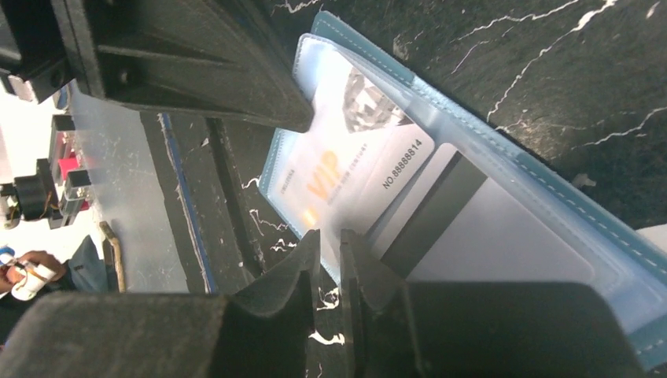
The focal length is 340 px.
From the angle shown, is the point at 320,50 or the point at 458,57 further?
the point at 320,50

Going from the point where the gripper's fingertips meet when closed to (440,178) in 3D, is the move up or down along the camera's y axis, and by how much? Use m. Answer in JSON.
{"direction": "up", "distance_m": 0.024}

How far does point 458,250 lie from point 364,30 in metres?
0.091

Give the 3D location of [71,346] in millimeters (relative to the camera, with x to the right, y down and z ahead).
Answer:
(-24, 14, 31)

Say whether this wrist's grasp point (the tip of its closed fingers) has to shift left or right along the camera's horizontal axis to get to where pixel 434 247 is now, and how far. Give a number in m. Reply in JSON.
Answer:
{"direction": "right", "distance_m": 0.037}

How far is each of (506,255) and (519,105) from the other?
0.045 meters

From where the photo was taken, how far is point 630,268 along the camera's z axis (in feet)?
0.279

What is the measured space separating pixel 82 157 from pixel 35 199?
0.294 metres

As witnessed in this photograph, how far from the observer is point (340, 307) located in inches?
6.95

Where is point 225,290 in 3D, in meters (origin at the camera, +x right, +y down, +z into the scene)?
(-0.090, 0.080, 0.280)

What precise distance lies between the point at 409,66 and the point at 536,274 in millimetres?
80

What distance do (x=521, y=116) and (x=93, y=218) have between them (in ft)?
2.495

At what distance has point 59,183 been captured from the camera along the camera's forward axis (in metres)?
0.764

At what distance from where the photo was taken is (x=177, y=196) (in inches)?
12.15

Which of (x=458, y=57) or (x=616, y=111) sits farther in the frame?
(x=458, y=57)

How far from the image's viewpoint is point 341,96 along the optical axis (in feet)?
0.444

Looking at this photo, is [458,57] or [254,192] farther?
[254,192]

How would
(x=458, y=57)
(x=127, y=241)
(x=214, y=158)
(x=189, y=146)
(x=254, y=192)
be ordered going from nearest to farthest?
(x=458, y=57)
(x=254, y=192)
(x=214, y=158)
(x=189, y=146)
(x=127, y=241)

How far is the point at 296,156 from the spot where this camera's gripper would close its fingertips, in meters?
0.041

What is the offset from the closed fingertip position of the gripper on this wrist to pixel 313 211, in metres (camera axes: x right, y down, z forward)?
(-0.008, -0.010, 0.014)

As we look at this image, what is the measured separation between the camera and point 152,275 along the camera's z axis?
42.6cm

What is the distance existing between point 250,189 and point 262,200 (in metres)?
0.014

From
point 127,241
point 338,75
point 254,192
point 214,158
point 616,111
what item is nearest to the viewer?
point 616,111

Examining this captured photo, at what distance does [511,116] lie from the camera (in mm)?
102

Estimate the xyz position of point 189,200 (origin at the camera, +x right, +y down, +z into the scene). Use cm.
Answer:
(-12.7, 0.7, 29.7)

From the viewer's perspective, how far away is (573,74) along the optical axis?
90 millimetres

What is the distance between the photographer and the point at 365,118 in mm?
130
